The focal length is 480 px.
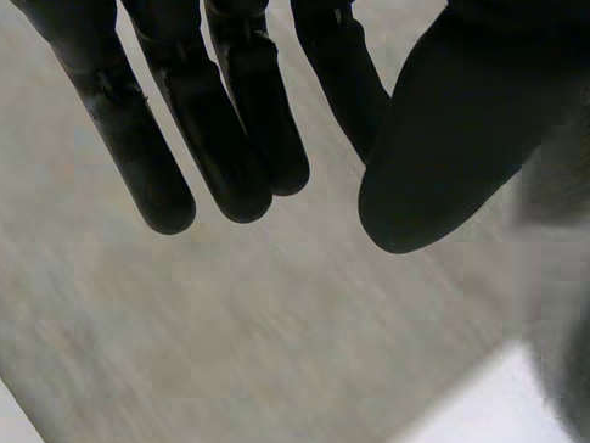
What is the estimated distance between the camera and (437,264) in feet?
2.319

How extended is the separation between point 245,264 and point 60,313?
259 mm

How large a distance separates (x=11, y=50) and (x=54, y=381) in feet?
1.539

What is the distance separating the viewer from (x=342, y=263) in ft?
2.279

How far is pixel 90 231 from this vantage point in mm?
672

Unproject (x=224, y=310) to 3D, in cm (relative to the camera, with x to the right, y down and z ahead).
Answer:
(-9.9, 12.6, 67.3)

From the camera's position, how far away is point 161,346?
66.1 centimetres

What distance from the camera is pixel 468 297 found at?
704 mm

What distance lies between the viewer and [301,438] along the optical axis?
0.659 metres

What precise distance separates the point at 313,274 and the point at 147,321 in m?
0.240

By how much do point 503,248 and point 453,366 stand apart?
0.637ft

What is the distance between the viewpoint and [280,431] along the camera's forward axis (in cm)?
65.8

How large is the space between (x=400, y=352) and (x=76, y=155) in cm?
54.3

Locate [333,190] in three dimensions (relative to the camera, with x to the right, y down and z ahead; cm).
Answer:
(5.8, -4.6, 70.7)

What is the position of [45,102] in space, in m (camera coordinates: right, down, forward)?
(-0.354, -0.169, 0.687)

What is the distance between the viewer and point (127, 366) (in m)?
0.654

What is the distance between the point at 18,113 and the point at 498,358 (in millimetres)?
768

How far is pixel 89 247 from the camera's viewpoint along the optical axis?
670 millimetres
